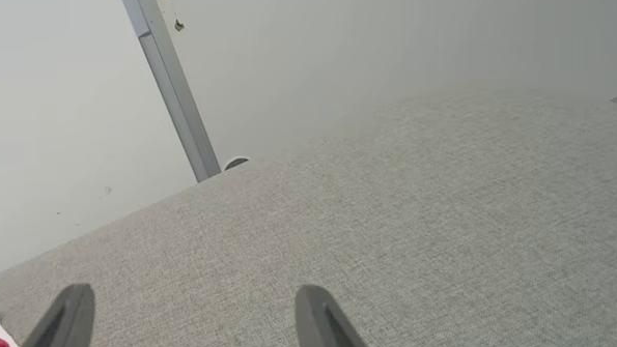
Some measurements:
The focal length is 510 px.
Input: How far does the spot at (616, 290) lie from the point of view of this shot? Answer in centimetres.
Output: 23.0 centimeters
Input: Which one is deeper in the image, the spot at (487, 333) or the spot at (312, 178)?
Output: the spot at (312, 178)
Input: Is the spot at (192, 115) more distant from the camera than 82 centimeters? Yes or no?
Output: no
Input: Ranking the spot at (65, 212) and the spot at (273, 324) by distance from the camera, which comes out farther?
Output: the spot at (65, 212)
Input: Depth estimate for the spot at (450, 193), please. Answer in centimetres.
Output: 30.9 centimeters
